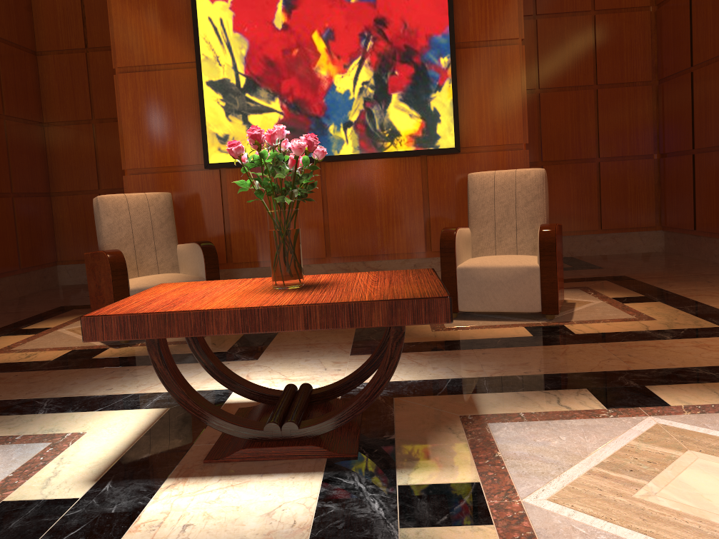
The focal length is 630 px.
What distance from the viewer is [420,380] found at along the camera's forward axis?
2898 mm

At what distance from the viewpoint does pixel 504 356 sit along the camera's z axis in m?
3.21

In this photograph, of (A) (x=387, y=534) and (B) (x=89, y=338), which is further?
(B) (x=89, y=338)

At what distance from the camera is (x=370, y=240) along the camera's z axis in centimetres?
501

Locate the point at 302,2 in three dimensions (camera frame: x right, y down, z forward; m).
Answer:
(-0.44, -2.03, 4.74)

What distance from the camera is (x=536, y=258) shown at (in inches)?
165

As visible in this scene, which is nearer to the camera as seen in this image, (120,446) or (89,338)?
(89,338)

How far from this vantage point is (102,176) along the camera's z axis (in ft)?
23.8

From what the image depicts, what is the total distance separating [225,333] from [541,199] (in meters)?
2.94

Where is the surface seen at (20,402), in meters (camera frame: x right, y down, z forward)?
(-1.57, 0.61, 2.95)

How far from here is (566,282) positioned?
541cm

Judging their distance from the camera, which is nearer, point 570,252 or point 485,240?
point 485,240

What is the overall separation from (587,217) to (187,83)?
14.9 feet

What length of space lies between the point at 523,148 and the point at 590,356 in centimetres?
225

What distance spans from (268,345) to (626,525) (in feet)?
8.19

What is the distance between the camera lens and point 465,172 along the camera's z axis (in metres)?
4.91

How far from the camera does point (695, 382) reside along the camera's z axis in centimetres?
264

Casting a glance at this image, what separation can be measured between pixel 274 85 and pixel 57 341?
2.41 m

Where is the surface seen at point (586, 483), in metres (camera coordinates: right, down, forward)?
(0.65, 0.61, 1.83)

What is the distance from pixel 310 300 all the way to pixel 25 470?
1.15 metres

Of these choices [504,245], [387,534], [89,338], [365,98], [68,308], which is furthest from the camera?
[68,308]

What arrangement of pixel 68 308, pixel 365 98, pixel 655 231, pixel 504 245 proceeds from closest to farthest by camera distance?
1. pixel 504 245
2. pixel 365 98
3. pixel 68 308
4. pixel 655 231

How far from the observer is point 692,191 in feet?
20.6
